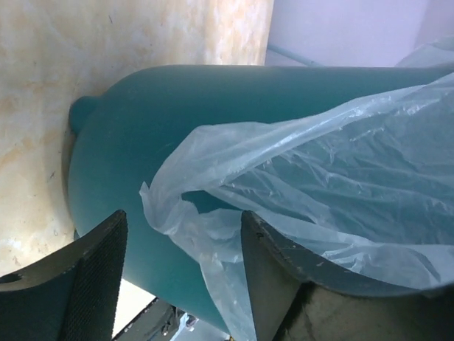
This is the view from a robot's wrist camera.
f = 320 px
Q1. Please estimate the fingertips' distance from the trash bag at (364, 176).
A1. ~8.5 cm.

